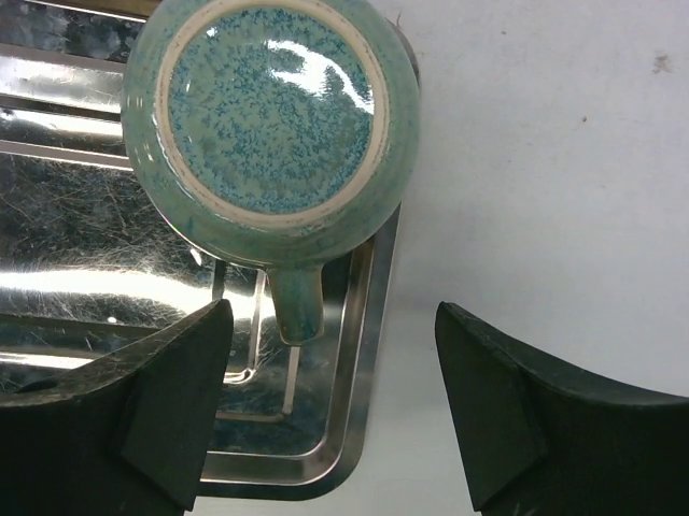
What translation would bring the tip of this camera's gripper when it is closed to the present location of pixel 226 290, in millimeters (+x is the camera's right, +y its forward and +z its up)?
(-57, 71, 1)

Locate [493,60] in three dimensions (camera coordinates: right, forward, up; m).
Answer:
(0.077, 0.215, 0.100)

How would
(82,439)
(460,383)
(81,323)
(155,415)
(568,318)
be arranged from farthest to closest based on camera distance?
(568,318) → (81,323) → (460,383) → (155,415) → (82,439)

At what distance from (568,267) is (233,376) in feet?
0.645

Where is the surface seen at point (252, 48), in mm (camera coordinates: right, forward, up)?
(-27, 124, 61)

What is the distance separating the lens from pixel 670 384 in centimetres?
26.0

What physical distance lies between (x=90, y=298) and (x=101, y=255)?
23mm

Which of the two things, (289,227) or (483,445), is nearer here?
(483,445)

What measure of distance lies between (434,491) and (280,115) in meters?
0.237

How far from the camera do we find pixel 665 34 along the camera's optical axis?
0.731 feet

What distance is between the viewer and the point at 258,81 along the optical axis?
126mm

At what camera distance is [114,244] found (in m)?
0.210

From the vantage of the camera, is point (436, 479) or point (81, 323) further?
point (436, 479)

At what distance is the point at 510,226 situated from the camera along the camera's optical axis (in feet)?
0.758

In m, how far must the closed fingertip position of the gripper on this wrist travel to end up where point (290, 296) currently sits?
0.018

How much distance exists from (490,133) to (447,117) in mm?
25

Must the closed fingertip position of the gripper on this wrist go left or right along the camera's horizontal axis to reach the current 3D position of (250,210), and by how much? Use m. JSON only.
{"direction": "left", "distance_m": 0.025}

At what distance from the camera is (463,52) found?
0.698 feet

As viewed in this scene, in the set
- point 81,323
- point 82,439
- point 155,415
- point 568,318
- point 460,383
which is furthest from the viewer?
point 568,318

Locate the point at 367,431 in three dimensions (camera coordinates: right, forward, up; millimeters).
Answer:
(15, 243, -101)

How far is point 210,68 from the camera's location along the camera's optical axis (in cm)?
12.3

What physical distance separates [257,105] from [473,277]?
155mm

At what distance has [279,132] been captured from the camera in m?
0.130

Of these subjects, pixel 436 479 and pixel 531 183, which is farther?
pixel 436 479

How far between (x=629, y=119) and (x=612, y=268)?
82 mm

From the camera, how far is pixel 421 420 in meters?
0.246

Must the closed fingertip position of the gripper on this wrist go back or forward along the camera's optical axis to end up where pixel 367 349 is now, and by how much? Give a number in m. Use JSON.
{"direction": "forward", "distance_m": 0.077}
